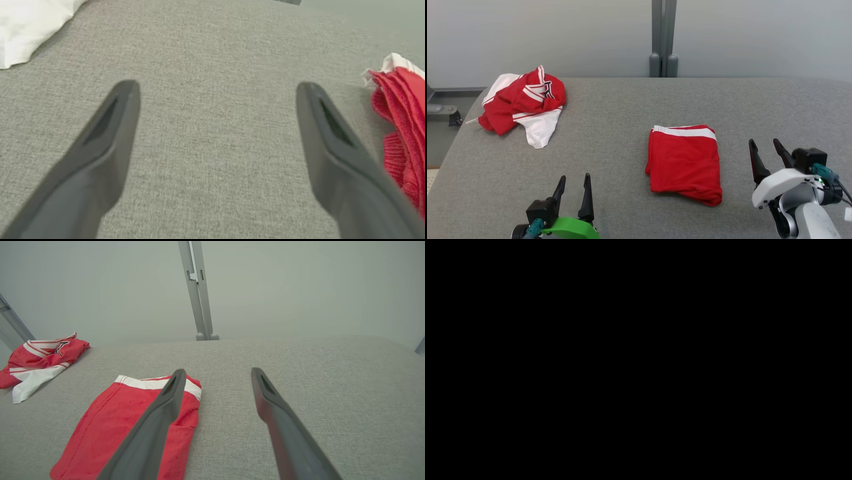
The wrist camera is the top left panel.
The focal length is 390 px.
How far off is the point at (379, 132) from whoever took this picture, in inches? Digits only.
11.3
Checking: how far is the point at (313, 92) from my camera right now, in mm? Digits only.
100
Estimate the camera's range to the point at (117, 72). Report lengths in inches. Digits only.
10.9
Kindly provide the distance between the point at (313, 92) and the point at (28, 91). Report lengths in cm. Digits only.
20.9
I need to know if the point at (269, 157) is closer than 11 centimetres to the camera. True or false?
False
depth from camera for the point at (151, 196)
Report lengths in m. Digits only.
0.214
